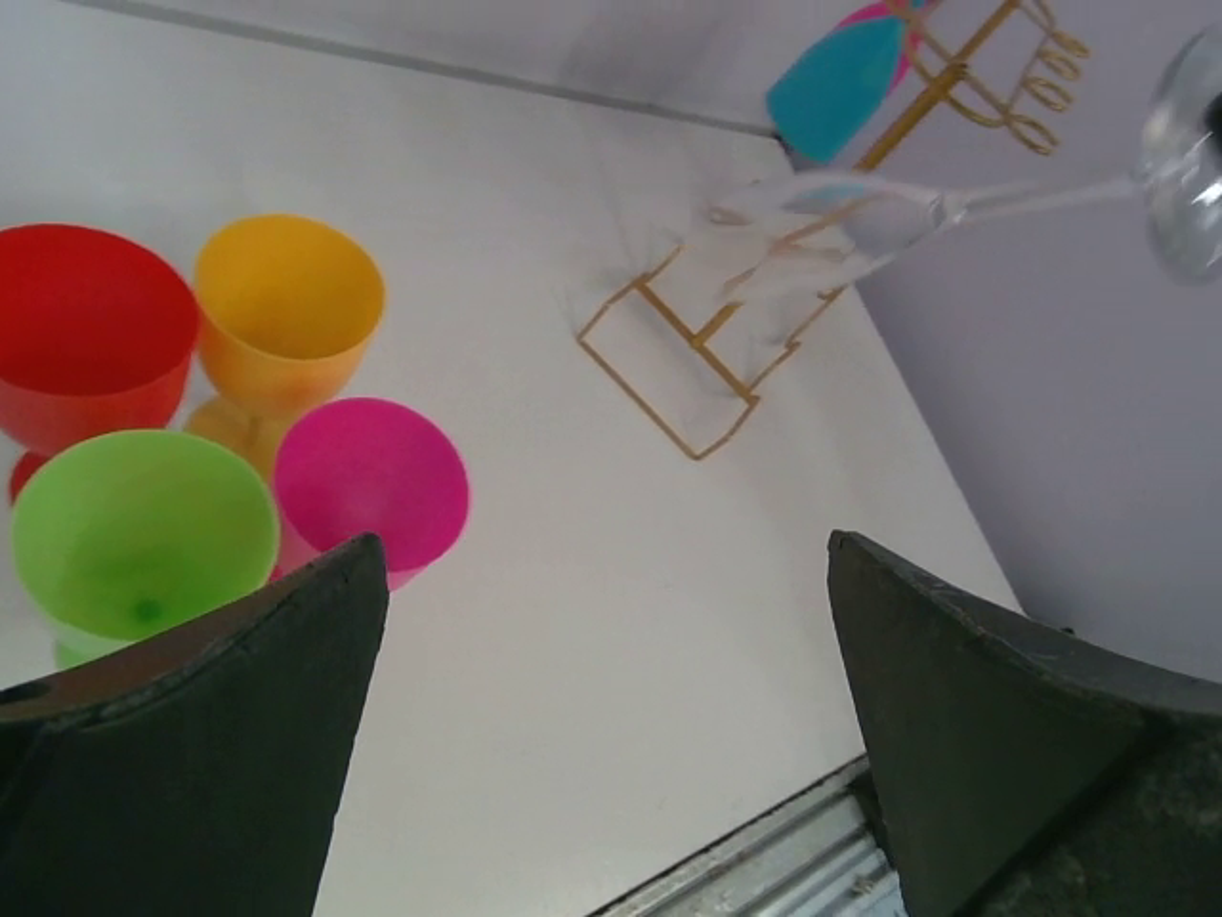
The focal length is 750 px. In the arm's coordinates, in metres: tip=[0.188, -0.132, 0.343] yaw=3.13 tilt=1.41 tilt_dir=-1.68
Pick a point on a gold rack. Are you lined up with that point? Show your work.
Gold rack: at (957, 65)
Going straight down, the gripper lands at: (313, 758)
Error right in the picture ≈ 0.240 m
Error up in the picture ≈ 0.353 m
Picture right, in the arm's axes = (cos(yaw), sin(yaw)) = (cos(3.13), sin(3.13)) = (-1.000, 0.012)
Picture up, in the arm's axes = (-sin(yaw), cos(yaw)) = (-0.012, -1.000)
Move = error right × picture right + error up × picture up = 0.240 × (-1.000, 0.012) + 0.353 × (-0.012, -1.000) = (-0.244, -0.350) m
New position = tip + move = (0.188, -0.132) + (-0.244, -0.350) = (-0.056, -0.482) m
Distance to move = √((-0.244)² + (-0.350)²) = 0.427 m
Lined up (within 0.02 m)? 0.427 ≥ 0.02, so no
